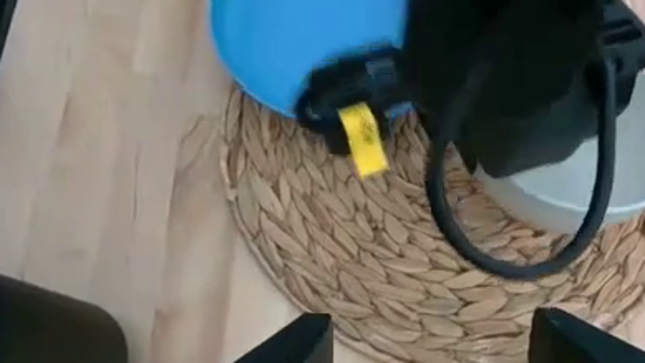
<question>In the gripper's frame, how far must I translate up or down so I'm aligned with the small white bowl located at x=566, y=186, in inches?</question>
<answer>The gripper should go 1.8 inches down.</answer>
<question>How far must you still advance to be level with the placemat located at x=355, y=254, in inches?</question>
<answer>10.5 inches.</answer>
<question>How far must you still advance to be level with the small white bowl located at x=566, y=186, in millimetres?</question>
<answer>263 millimetres in the pointing direction.</answer>
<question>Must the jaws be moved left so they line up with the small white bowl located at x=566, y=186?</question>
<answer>No</answer>
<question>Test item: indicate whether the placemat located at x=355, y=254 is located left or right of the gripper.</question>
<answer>Pretty sure it's left.</answer>
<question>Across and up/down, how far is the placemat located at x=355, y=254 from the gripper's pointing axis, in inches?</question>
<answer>Go 1.4 inches left and 3.9 inches down.</answer>
